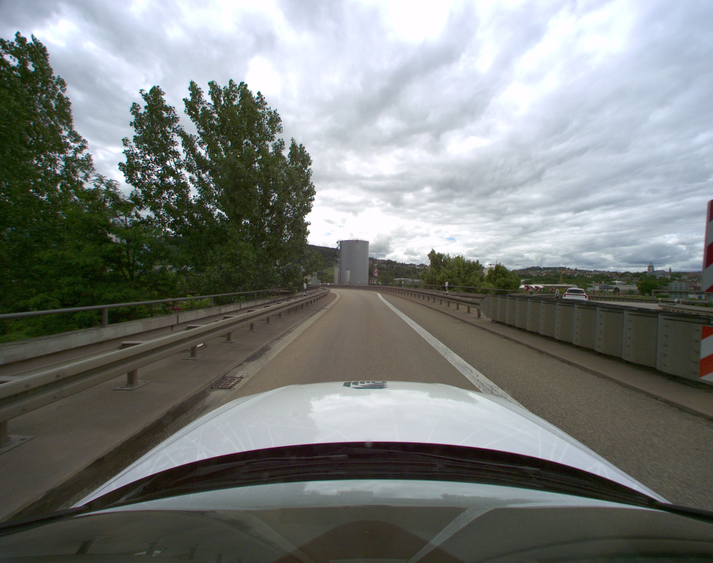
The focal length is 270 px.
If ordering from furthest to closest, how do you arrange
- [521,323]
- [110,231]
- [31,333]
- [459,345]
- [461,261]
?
[461,261] → [110,231] → [31,333] → [521,323] → [459,345]

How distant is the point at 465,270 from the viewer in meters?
30.3

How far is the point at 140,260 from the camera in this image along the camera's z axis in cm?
1119

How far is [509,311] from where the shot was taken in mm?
7798

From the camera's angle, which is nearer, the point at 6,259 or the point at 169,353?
the point at 169,353

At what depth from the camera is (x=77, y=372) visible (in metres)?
2.59

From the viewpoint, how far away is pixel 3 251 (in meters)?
9.93

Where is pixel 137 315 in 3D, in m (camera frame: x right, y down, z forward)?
(-10.82, 1.69, 12.89)

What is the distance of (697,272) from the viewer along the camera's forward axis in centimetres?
361

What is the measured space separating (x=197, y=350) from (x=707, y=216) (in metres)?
8.12

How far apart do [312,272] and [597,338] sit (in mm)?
12150

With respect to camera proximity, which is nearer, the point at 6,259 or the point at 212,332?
the point at 212,332

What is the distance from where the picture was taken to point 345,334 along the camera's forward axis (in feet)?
25.2

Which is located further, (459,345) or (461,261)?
(461,261)

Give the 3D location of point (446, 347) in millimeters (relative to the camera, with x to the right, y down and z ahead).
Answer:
(1918, 1520, 6056)

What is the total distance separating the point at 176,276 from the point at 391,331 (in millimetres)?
12985

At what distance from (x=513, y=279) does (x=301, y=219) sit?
33138 mm

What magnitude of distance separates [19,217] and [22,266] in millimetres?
2478

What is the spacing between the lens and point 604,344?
475 centimetres

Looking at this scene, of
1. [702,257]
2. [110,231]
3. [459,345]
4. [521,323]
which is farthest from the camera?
[110,231]

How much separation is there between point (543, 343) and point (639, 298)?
6338cm

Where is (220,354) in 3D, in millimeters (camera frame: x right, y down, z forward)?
(-2809, 1465, 5327)

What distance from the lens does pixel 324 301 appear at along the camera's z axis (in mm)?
19658
